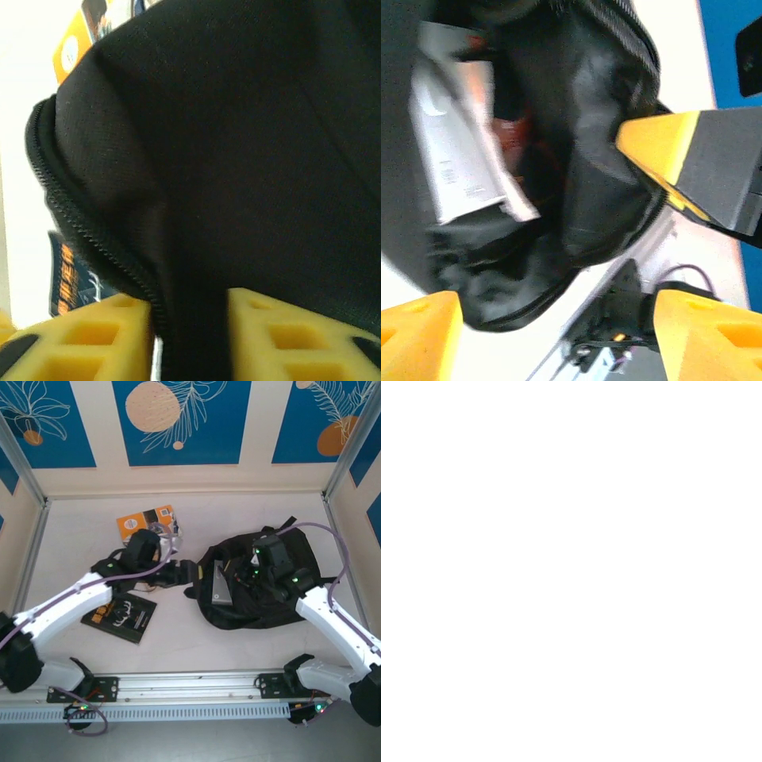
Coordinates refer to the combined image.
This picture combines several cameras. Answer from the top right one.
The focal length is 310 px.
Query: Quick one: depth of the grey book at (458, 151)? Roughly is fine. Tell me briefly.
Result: Roughly 0.24 m.
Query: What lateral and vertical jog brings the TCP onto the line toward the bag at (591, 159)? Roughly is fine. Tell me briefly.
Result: The move is 0.02 m to the right and 0.01 m up.
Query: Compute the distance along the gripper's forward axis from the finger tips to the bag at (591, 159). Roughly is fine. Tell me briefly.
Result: 0.11 m along the approach axis.
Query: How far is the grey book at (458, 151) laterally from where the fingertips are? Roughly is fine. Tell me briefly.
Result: Just about 0.08 m to the left.
